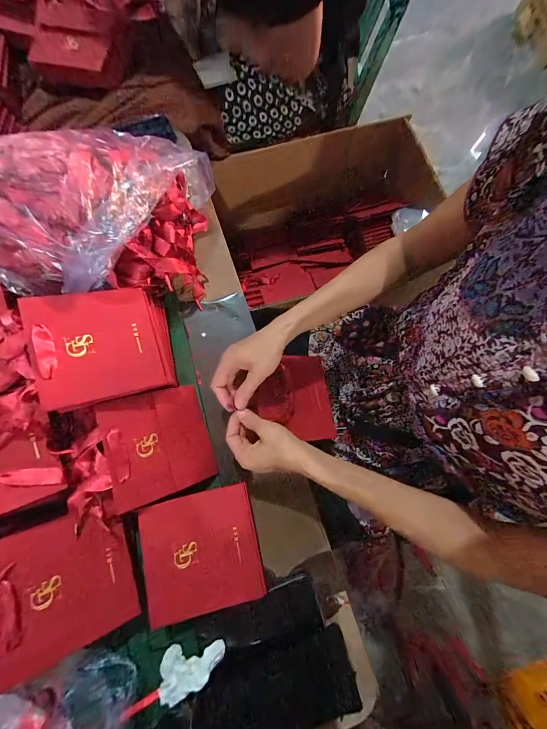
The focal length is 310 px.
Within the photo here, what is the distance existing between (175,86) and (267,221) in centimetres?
36.6

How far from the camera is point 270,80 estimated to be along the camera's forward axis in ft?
2.18

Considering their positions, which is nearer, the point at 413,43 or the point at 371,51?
the point at 371,51

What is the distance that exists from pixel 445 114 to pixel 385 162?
0.73 meters

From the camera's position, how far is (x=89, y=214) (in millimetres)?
374

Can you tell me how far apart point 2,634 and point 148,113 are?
79.3cm

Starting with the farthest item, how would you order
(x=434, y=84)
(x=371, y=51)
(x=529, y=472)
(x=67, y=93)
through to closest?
(x=434, y=84) > (x=371, y=51) > (x=67, y=93) > (x=529, y=472)

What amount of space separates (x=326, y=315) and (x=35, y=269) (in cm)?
40.3

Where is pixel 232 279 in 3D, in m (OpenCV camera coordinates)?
(-0.071, -0.146, 0.532)

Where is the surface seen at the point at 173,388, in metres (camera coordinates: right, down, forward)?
(-0.149, 0.035, 0.458)

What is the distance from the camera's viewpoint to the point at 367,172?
83.1cm

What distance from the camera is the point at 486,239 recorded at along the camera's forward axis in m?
0.29

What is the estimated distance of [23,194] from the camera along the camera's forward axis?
0.39m

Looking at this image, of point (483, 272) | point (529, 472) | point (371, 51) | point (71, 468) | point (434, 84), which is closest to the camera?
point (529, 472)

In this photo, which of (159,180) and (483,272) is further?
(159,180)

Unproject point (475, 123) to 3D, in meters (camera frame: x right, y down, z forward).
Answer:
(0.815, -0.974, 1.245)

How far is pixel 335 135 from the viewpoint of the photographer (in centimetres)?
71.0

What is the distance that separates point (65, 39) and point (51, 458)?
0.74 meters

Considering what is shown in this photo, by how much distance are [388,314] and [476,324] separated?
0.26 metres

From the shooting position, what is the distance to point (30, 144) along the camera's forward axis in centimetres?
39.0

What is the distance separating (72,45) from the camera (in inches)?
22.20

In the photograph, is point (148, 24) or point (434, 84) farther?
point (434, 84)

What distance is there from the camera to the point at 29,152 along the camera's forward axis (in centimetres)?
38.4
